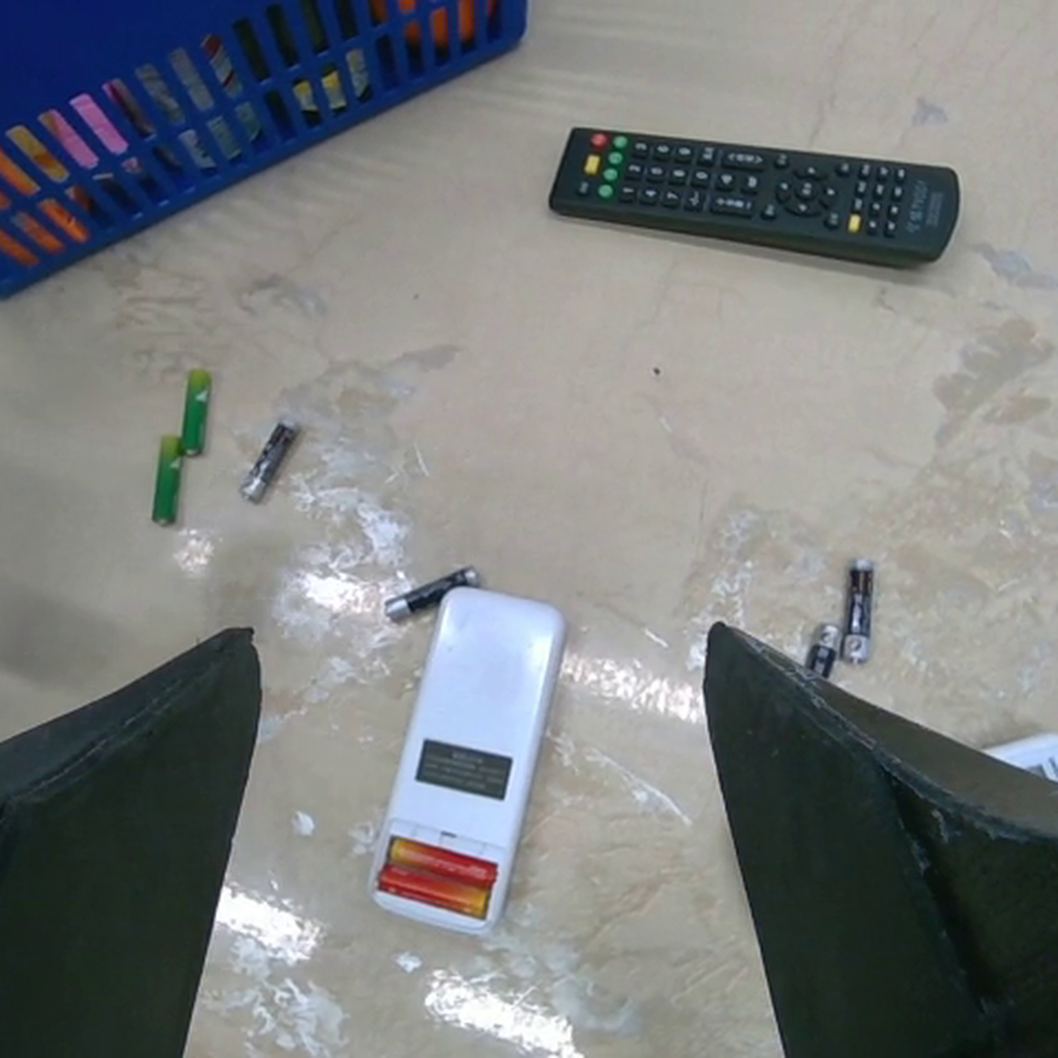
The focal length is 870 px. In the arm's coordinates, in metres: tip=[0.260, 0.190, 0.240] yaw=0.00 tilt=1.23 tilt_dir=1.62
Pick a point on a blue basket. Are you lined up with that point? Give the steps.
Blue basket: at (7, 137)
Where the gripper would land if it went straight down: (559, 772)
Gap right in the picture ~ -0.226 m
Gap up in the picture ~ 0.262 m
Picture right, in the arm's axes = (cos(yaw), sin(yaw)) = (cos(0.00), sin(0.00)) = (1.000, 0.000)
Picture up, in the arm's axes = (-sin(yaw), cos(yaw)) = (0.000, 1.000)
Move = gap right * picture right + gap up * picture up = -0.226 * (1.000, 0.000) + 0.262 * (0.000, 1.000) = (-0.226, 0.262) m
Target = tip + move = (0.260, 0.190) + (-0.226, 0.262) = (0.034, 0.452) m
Distance to move = sqrt((-0.226)**2 + 0.262**2) = 0.346 m
Lined up (within 0.02 m)? 0.346 >= 0.02, so no
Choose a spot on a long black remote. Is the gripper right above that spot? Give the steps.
Long black remote: at (838, 208)
Where the gripper would land if it went straight down: (559, 772)
Gap right in the picture ~ 0.138 m
Gap up in the picture ~ 0.246 m
Picture right, in the arm's axes = (cos(yaw), sin(yaw)) = (cos(0.00), sin(0.00)) = (1.000, 0.000)
Picture up, in the arm's axes = (-sin(yaw), cos(yaw)) = (0.000, 1.000)
Move = gap right * picture right + gap up * picture up = 0.138 * (1.000, 0.000) + 0.246 * (0.000, 1.000) = (0.138, 0.246) m
Target = tip + move = (0.260, 0.190) + (0.138, 0.246) = (0.398, 0.436) m
Distance to move = sqrt(0.138**2 + 0.246**2) = 0.282 m
Lined up (within 0.02 m)? 0.282 >= 0.02, so no
